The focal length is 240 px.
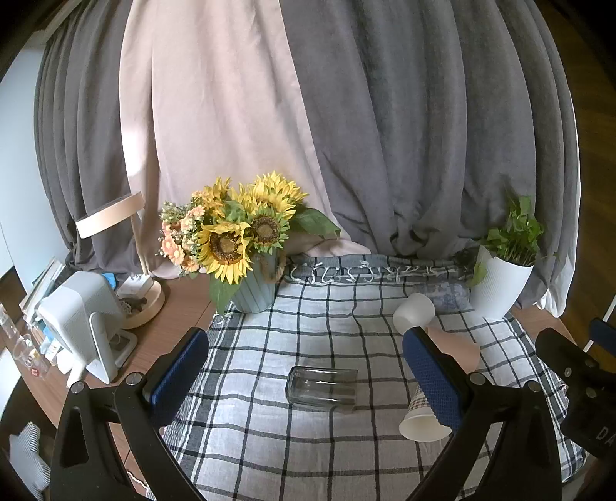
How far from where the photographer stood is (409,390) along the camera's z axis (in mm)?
307

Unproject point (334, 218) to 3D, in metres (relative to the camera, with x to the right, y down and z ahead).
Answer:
(0.077, -0.113, 0.612)

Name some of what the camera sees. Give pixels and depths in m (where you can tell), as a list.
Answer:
- sunflower vase [254, 285]: 0.444 m
- paper cup [422, 418]: 0.216 m
- clear square glass [322, 388]

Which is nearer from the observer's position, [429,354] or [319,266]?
[429,354]

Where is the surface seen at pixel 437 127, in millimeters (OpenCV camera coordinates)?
(267, -271, 366)

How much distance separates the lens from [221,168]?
1.556ft

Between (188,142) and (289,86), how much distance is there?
261 mm

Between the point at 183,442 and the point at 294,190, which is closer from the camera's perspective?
the point at 183,442

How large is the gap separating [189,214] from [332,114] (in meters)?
0.333

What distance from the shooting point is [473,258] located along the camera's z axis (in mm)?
511

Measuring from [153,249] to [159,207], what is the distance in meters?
0.128

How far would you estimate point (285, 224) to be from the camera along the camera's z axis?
35.5 centimetres

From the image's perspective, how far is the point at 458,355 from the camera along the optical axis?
0.942ft

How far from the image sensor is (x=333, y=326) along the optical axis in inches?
17.70

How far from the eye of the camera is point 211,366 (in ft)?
1.215

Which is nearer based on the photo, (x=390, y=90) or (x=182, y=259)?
(x=182, y=259)

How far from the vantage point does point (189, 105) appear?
1.270 ft

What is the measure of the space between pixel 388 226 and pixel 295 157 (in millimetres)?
259
